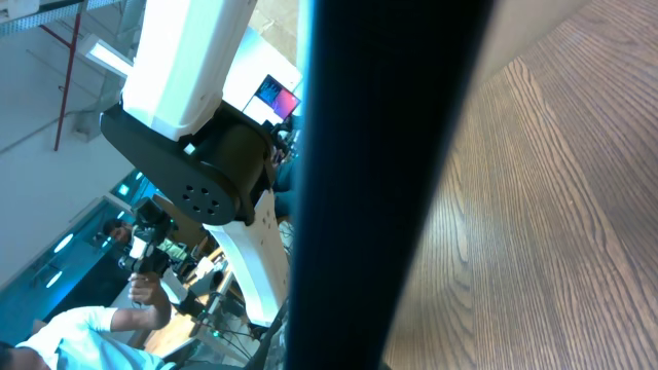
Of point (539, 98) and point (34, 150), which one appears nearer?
point (539, 98)

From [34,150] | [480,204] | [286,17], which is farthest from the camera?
[34,150]

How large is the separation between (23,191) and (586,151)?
16.023ft

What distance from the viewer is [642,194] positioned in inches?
12.49

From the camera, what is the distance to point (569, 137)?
0.436 m

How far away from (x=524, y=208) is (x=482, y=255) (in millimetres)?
80

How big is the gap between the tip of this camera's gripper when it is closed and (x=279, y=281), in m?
0.316

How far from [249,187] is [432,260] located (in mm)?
327

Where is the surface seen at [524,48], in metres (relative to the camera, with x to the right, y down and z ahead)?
(0.410, -0.278, 0.677)

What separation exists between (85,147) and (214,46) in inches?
188.03

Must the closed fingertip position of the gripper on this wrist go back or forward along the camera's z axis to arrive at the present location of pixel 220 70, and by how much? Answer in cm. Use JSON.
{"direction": "forward", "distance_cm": 14.6}

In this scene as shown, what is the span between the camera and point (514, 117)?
0.561 m

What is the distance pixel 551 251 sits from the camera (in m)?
0.354

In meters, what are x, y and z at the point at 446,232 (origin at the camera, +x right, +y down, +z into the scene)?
(0.188, 0.076, 0.515)

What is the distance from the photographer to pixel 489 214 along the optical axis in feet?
1.525

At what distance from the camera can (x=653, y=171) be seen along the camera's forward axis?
1.058 ft

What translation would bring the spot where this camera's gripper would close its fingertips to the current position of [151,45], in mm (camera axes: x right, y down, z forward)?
(-120, -130, 132)

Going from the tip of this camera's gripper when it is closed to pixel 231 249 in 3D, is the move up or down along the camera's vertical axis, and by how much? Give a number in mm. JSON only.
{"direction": "down", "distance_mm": 35}

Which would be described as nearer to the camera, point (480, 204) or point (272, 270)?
point (272, 270)

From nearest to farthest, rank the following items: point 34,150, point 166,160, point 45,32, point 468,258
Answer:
point 166,160, point 468,258, point 45,32, point 34,150

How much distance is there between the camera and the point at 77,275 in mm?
3785

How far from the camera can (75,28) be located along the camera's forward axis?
339.3 centimetres

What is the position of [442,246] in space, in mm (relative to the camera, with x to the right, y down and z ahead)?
(177, 95, 502)

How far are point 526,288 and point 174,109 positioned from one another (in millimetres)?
383

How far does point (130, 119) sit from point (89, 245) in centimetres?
462.8

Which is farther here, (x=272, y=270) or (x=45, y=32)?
(x=45, y=32)

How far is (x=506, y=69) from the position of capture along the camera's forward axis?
2.260 ft
